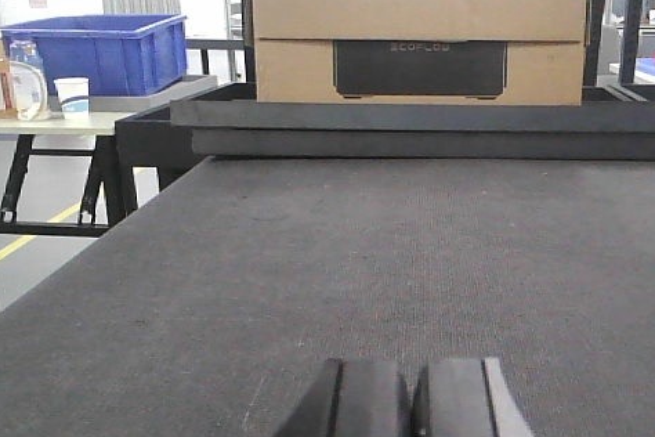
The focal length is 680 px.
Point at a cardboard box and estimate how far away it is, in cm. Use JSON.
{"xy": [418, 20], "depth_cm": 96.0}
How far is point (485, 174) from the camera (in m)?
0.878
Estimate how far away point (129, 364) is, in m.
0.436
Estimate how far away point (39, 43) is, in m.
1.333
